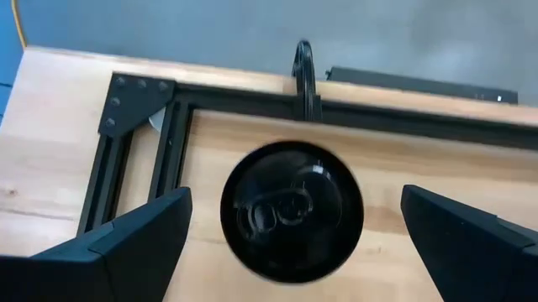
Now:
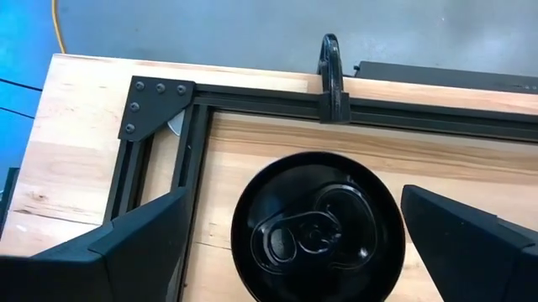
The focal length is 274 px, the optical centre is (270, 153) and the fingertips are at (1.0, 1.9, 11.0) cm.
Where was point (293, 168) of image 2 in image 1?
[273, 153]
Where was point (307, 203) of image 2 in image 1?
[286, 183]
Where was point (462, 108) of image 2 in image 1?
[423, 112]
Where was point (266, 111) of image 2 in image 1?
[243, 109]
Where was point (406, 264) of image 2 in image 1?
[369, 248]
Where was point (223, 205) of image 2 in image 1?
[203, 198]
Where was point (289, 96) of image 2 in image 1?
[266, 96]
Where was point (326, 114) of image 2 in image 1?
[300, 114]
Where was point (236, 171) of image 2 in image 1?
[215, 166]
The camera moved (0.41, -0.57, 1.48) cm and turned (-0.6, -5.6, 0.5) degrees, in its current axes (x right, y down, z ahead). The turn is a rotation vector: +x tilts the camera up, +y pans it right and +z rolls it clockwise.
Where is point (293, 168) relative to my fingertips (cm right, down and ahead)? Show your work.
Same point in image 1: (273, 153)
Lens distortion: small
Without the rotation = (273, 153) rotated by (0.6, 5.6, -0.5) degrees = (300, 150)
Parallax in y = 150 - 168 = -18 px
Pixels from centre = 150 - 153 = -3 px
Depth = (focal length * move down - pixels from centre * move ahead) / parallax = (274 * (-0.57) - (-3) * 1.48) / (-18) = (-156.18 - (-4.44)) / (-18) = -151.74 / (-18) = 8.4 cm
Right of the camera = (x - centre x) * depth / focal length = (293 - 270) * 8.4 / 274 = 0.7 cm
Down from the camera = (y - centre y) * depth / focal length = (168 - 153) * 8.4 / 274 = 0.5 cm
From the fingertips = (right, down, depth) - fingertips = (0.7, 0.5, 8.4) - (1.0, 1.9, 11.0) = (-0.3, -1.4, -2.6) cm
If I closed now, would that point be between the fingertips? no
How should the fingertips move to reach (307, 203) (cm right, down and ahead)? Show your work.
Same point in image 1: (286, 183)
Lens distortion: small
Without the rotation = (286, 183) rotated by (0.6, 5.6, -0.5) degrees = (313, 180)
Parallax in y = 180 - 203 = -23 px
Pixels from centre = 180 - 153 = 27 px
Depth = (focal length * move down - pixels from centre * move ahead) / parallax = (274 * (-0.57) - 27 * 1.48) / (-23) = (-156.18 - 39.96) / (-23) = -196.14 / (-23) = 8.5 cm
Right of the camera = (x - centre x) * depth / focal length = (307 - 270) * 8.5 / 274 = 1.1 cm
Down from the camera = (y - centre y) * depth / focal length = (203 - 153) * 8.5 / 274 = 1.6 cm
From the fingertips = (right, down, depth) - fingertips = (1.1, 1.6, 8.5) - (1.0, 1.9, 11.0) = (0.1, -0.3, -2.5) cm
If I closed now, would that point be between the fingertips? maybe
